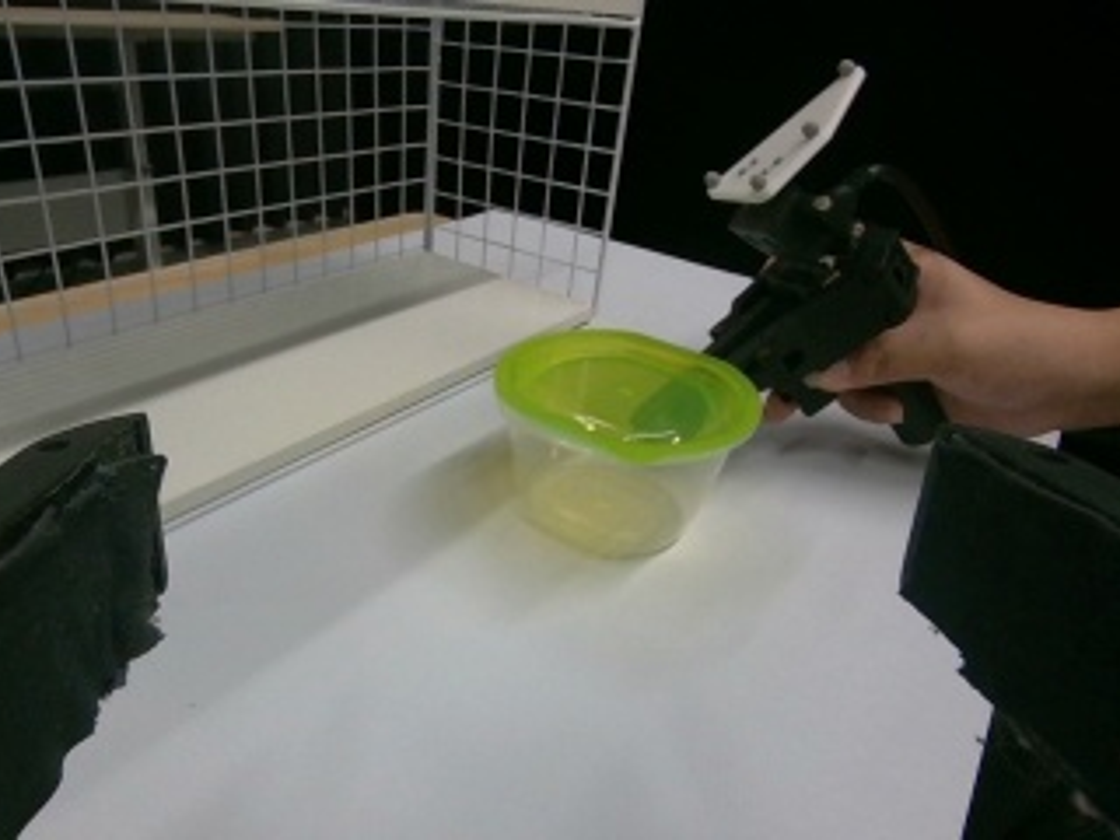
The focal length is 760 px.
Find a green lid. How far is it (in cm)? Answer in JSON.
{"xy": [645, 400], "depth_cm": 33.1}
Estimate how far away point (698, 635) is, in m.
0.27
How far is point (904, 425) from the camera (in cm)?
36.9
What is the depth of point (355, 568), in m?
0.29
